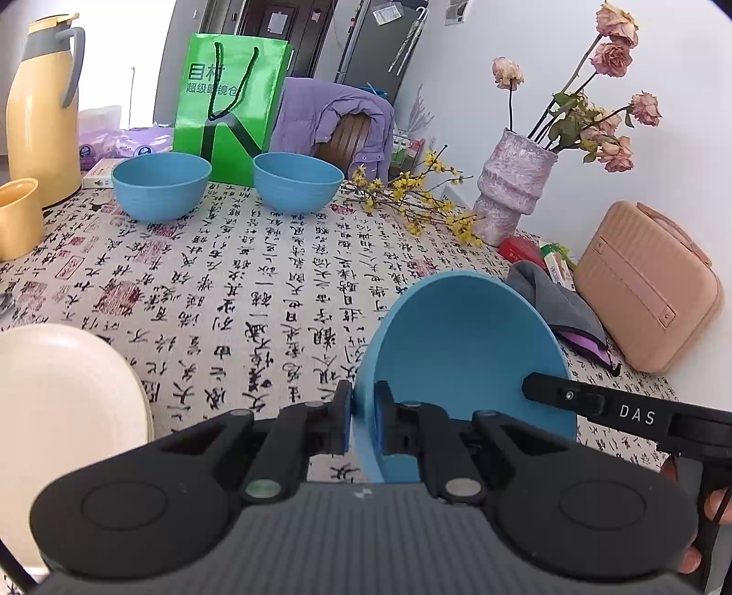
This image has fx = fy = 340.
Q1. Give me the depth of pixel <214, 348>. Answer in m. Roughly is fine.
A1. It's roughly 0.29 m from the lens.

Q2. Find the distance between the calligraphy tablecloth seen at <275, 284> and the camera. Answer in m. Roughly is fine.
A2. Roughly 0.38 m.

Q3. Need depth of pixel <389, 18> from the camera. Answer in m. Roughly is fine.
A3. 2.17 m from the camera.

